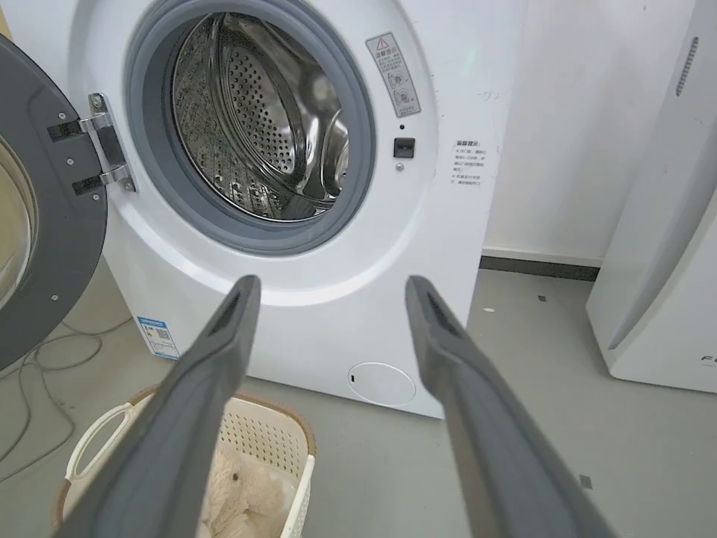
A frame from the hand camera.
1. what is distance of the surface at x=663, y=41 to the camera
0.689 m.
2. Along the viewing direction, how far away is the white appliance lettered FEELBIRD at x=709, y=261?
I'd say 0.540 m.
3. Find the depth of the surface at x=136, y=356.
0.792 m from the camera.
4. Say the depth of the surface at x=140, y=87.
It's 0.435 m away.
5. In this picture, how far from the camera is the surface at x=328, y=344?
0.593 m.
